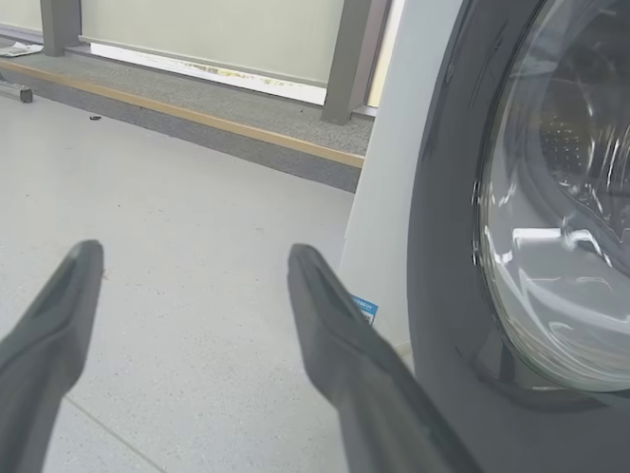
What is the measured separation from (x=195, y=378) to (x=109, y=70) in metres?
1.442

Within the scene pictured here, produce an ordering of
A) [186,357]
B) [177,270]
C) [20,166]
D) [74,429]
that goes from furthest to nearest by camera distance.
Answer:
[20,166], [177,270], [186,357], [74,429]

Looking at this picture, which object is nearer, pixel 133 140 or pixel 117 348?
pixel 117 348

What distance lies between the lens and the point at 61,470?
545mm

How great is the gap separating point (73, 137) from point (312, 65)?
847 millimetres

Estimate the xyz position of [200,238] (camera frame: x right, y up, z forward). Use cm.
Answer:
(-25.8, -0.8, 104.4)

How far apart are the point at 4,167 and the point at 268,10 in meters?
0.995

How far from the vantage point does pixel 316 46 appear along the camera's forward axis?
1.527 meters

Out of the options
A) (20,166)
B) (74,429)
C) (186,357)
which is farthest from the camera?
(20,166)

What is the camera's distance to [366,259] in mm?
697

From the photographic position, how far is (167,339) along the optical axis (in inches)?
30.23

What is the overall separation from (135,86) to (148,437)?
4.322 feet

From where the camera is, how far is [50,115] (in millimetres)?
1588

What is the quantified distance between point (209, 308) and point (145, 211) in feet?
1.282

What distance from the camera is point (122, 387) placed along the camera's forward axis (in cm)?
67.0

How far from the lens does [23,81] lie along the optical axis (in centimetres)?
167.0

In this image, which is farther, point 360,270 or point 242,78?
point 242,78

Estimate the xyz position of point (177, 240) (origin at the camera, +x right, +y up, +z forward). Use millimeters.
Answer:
(-306, -12, 1022)

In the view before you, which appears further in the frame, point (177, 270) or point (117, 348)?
point (177, 270)

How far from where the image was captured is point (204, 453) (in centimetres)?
61.6

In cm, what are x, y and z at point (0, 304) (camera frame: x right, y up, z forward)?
(-56.4, -12.9, 75.6)

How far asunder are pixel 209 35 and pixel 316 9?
43.7 centimetres

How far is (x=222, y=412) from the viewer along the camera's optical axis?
2.212ft
